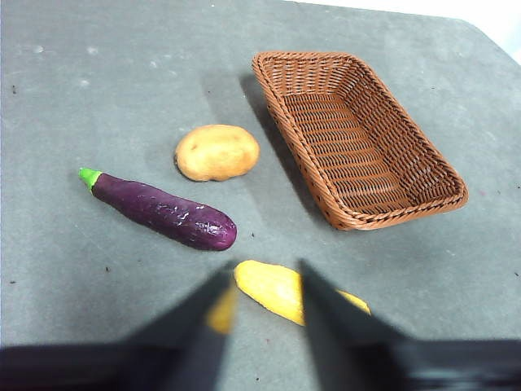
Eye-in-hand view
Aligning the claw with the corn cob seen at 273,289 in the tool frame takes 0.006 metres to the right and 0.121 metres down.
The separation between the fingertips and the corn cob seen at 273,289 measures 0.203 metres.
